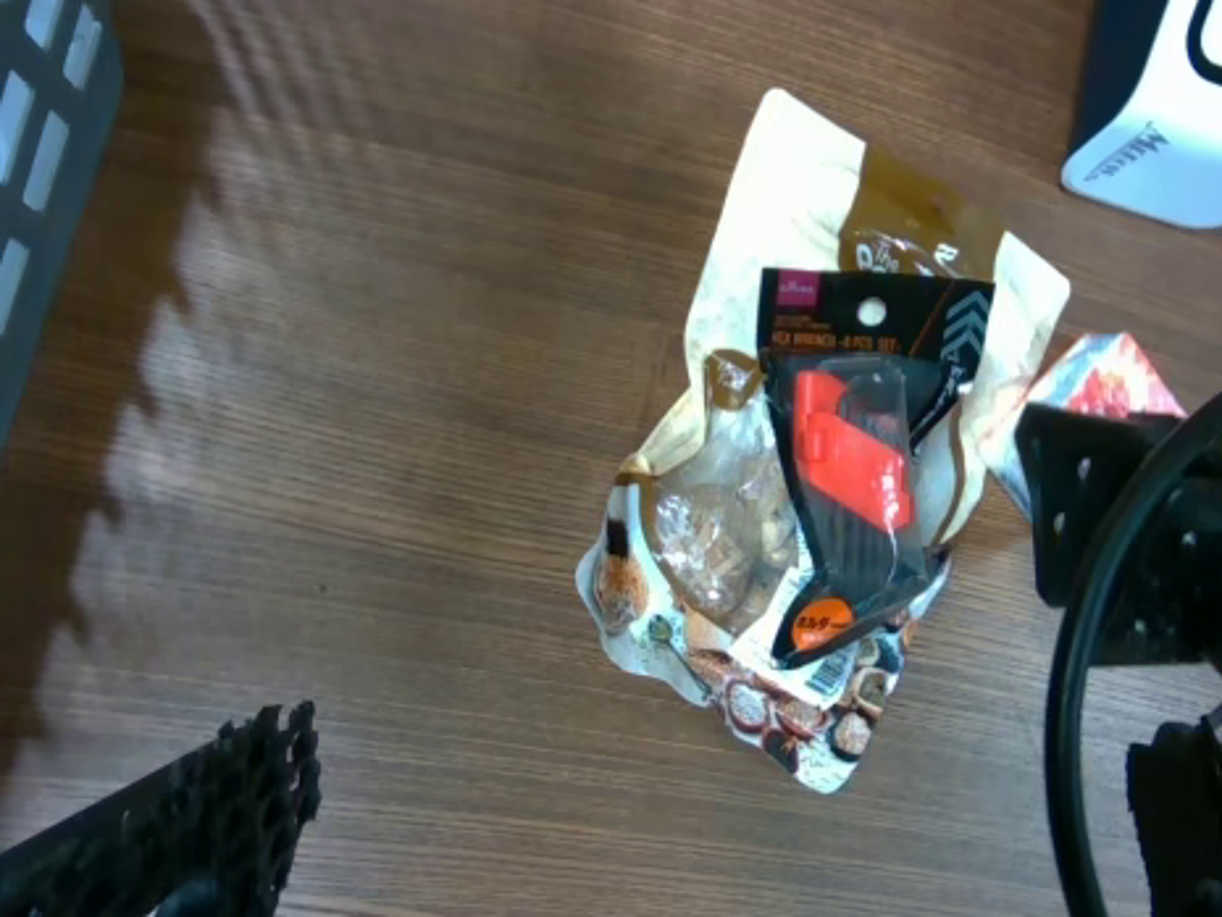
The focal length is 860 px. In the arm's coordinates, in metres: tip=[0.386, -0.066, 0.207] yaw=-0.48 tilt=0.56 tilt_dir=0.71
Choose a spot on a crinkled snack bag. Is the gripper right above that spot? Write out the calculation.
Crinkled snack bag: pixel (700, 566)
Going straight down, the gripper lands at: (572, 602)
Error right in the picture ≈ 0.040 m
Error up in the picture ≈ 0.014 m
Picture right, in the arm's axes = (cos(yaw), sin(yaw)) = (cos(-0.48), sin(-0.48)) = (0.887, -0.462)
Picture up, in the arm's axes = (-sin(yaw), cos(yaw)) = (0.462, 0.887)
Move = error right × picture right + error up × picture up = 0.040 × (0.887, -0.462) + 0.014 × (0.462, 0.887) = (0.042, -0.006) m
Goal = tip + move = (0.386, -0.066) + (0.042, -0.006) = (0.428, -0.072) m
Distance to move = √(0.042² + (-0.006)²) = 0.042 m
Lined up (within 0.02 m)? 0.042 ≥ 0.02, so no
